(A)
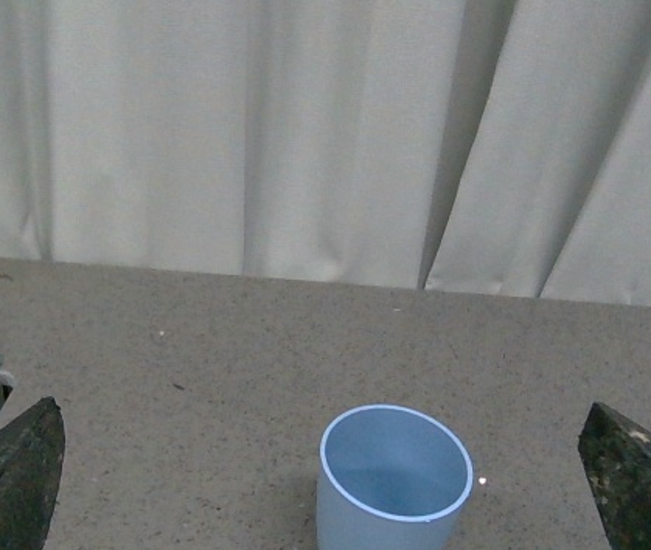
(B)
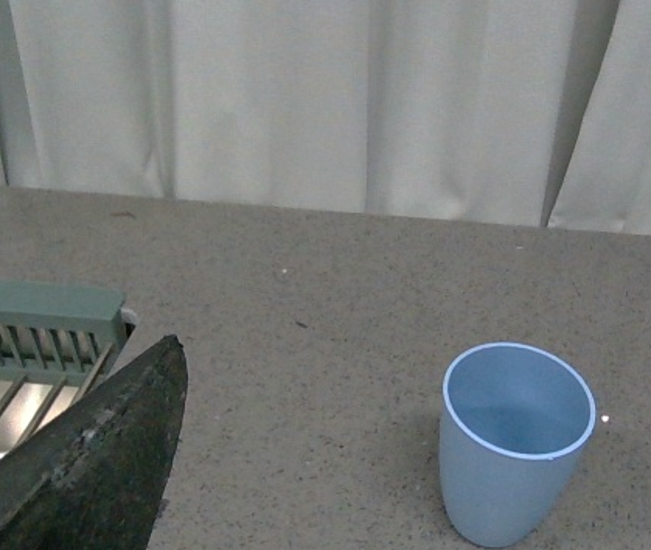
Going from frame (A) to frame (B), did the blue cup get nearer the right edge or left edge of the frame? right edge
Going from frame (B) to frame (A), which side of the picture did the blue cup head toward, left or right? left
